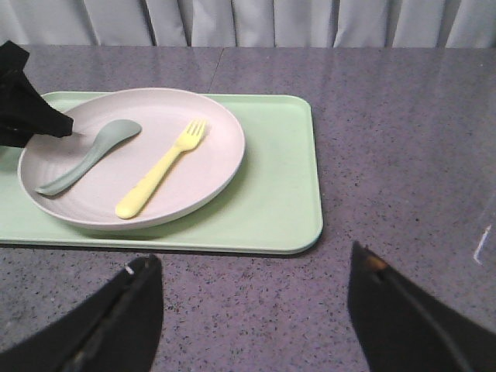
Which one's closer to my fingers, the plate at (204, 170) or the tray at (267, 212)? tray
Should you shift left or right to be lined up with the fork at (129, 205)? left
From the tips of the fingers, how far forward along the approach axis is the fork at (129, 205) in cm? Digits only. 23.4
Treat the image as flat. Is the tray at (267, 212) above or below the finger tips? above
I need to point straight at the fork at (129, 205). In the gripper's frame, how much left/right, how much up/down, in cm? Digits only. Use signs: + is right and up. -11.5, -8.3
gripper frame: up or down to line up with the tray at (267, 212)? down
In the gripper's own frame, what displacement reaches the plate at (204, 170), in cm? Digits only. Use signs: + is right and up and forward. -5.0, -6.7, 28.9
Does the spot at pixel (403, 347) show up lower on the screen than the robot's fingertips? yes
